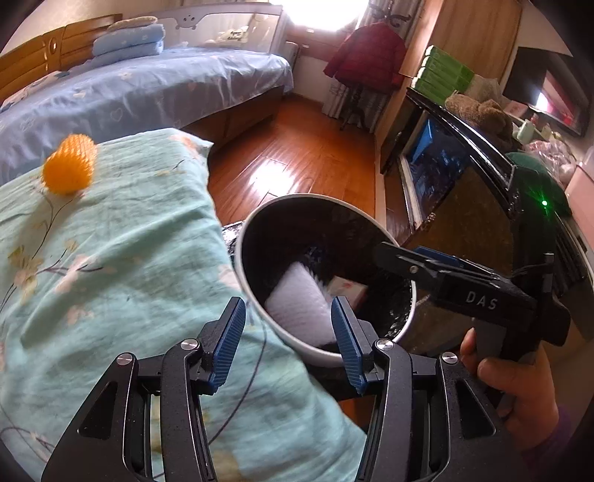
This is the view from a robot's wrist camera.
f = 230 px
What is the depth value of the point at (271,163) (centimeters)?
It's about 116.7 cm away.
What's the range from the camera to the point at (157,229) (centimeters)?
It's roughly 16.7 cm from the lens.
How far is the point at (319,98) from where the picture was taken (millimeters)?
It's about 2088 mm away.
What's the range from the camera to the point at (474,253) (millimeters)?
Approximately 298 mm.
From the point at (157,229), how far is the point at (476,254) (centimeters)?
Close to 45.0 cm.
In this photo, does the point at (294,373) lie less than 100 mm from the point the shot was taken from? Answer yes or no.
No
